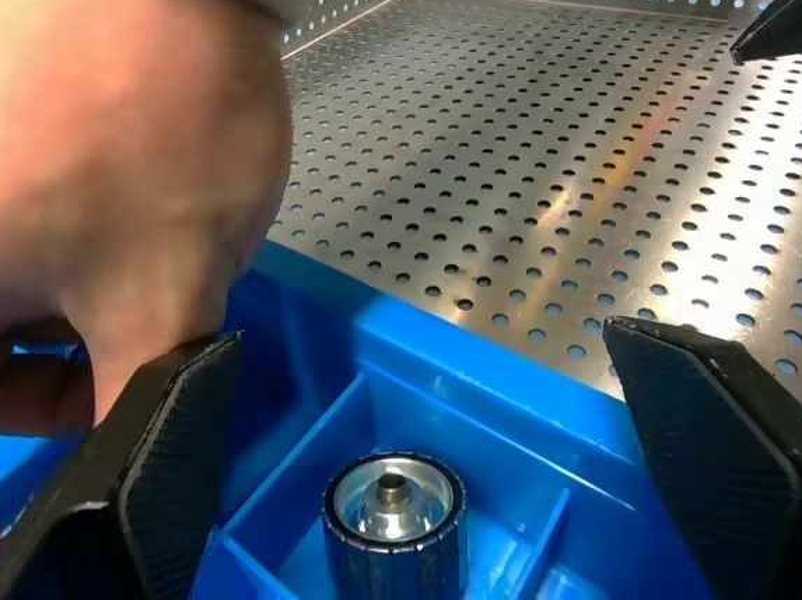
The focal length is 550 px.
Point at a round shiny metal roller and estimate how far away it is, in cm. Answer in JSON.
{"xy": [395, 505], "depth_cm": 13.0}
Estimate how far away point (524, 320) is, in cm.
22.0
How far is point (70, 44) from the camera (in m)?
0.078
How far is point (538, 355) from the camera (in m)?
0.207
